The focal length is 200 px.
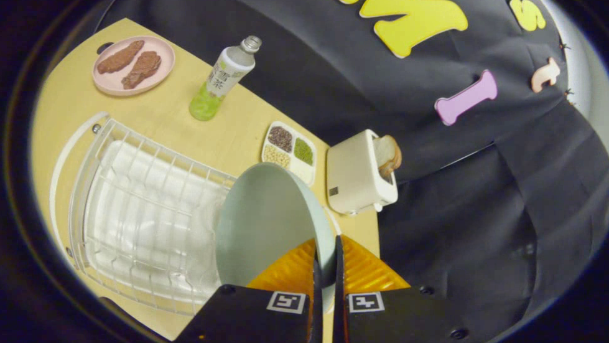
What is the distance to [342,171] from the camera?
0.566 meters

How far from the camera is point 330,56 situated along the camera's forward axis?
0.452 m

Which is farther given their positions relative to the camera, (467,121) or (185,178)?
(467,121)

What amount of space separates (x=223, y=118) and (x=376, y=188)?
424 mm

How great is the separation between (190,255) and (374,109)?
0.676m

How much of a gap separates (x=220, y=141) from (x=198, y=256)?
10.98 inches

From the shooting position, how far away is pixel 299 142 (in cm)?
59.8

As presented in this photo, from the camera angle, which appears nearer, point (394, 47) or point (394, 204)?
point (394, 47)

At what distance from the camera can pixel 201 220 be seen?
1.033ft

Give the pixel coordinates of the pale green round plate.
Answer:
[266,224]

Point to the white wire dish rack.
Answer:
(139,211)

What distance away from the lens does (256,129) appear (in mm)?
515

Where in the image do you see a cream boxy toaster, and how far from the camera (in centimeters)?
[357, 180], 50.8 centimeters

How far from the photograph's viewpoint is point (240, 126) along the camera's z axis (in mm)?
477

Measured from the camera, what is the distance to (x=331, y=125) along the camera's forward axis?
680 mm

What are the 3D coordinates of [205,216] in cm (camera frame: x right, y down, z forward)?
(-18.1, 9.4, 32.3)

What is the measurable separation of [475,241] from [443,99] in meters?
0.717

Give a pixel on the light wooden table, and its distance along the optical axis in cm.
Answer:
(232,137), 44.8 cm

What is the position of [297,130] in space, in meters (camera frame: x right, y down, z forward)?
(-0.026, -0.150, 0.633)

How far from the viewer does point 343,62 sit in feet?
1.532

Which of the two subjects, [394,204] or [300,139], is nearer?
[300,139]

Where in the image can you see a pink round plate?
(133, 65)
